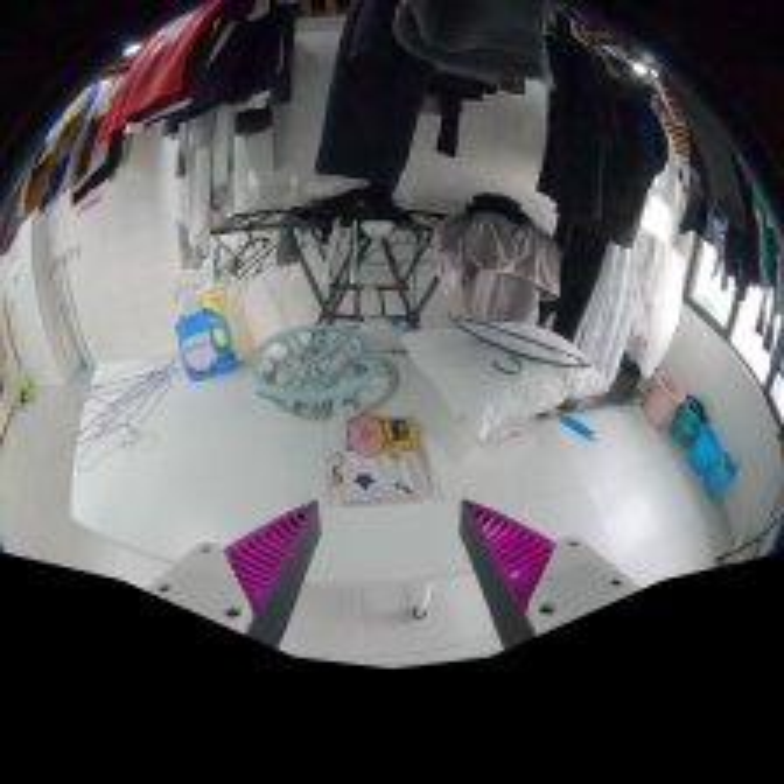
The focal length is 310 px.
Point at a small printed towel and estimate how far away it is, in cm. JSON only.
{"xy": [372, 460], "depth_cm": 55.7}
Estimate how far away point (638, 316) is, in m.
1.54
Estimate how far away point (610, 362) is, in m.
1.63
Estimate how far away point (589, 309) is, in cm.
127.6
